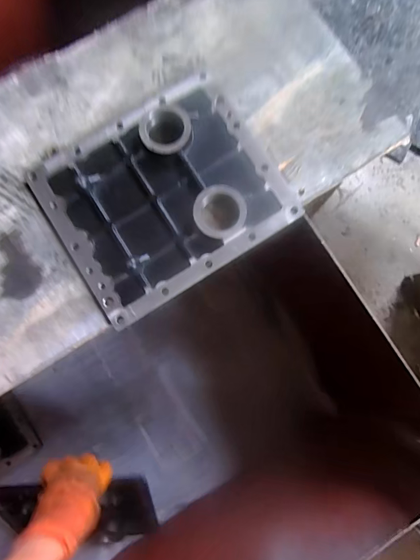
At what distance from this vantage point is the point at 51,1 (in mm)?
715

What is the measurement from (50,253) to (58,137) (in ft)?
0.467

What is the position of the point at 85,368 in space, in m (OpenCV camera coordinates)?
(-0.247, 0.175, 0.677)

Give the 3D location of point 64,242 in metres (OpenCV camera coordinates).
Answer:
(-0.165, -0.042, 0.387)

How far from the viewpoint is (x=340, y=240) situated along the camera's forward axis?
1.136 metres

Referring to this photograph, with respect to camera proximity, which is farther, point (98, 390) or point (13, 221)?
point (98, 390)

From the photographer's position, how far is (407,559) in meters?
1.046

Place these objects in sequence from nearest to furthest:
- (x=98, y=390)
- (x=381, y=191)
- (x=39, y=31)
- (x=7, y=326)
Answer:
1. (x=7, y=326)
2. (x=98, y=390)
3. (x=39, y=31)
4. (x=381, y=191)

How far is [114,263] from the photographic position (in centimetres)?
38.0

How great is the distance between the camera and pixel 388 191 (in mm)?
1182

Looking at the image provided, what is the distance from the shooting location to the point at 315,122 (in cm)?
41.3

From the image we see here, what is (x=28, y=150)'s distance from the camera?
1.331 ft

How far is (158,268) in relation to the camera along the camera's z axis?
0.380m

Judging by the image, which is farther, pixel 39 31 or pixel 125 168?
pixel 39 31

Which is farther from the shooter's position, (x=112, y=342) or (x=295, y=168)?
(x=112, y=342)

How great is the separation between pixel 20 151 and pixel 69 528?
46.9cm

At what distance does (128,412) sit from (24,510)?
0.216m

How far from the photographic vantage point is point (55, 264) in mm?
390

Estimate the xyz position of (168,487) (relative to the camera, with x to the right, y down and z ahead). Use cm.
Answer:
(-7.9, 39.5, 65.3)

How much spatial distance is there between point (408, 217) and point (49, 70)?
1.147 m

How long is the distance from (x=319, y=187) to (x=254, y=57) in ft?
0.603

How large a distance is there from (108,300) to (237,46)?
1.146 feet

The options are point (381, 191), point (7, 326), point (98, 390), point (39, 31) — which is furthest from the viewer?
point (381, 191)
